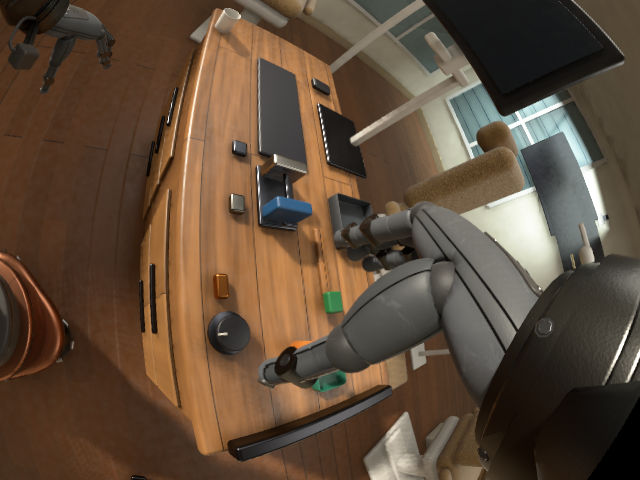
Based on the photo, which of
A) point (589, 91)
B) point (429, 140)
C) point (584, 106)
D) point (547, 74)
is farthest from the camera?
point (429, 140)

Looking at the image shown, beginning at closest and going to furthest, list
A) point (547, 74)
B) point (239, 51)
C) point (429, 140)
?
point (547, 74), point (239, 51), point (429, 140)

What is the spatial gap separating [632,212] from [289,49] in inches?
188.36

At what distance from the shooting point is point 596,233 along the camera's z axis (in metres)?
2.55

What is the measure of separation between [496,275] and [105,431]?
1541 mm

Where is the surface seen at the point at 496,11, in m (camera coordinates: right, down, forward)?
(0.486, -0.629, 0.475)

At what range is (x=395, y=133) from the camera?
152.28 inches

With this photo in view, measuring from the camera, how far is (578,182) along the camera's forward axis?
2.77 m

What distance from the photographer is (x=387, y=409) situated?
2079 millimetres

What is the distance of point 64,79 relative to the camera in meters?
1.00

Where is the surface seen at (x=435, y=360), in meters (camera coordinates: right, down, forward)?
(1.333, 1.390, 2.835)

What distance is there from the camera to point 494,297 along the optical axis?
2.26 inches

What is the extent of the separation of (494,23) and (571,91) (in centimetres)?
475.0

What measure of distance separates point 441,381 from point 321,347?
137.77 inches

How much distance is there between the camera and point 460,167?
132.3 centimetres

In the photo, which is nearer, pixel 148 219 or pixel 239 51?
pixel 239 51

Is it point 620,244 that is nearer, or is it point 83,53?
point 83,53

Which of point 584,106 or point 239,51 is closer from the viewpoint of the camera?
point 239,51

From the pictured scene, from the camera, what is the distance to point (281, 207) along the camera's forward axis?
640 millimetres

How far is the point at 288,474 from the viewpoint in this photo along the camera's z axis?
1319mm

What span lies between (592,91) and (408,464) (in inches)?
200.69

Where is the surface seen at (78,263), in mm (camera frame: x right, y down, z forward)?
(-1140, 111, 972)

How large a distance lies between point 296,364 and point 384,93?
4.93 meters
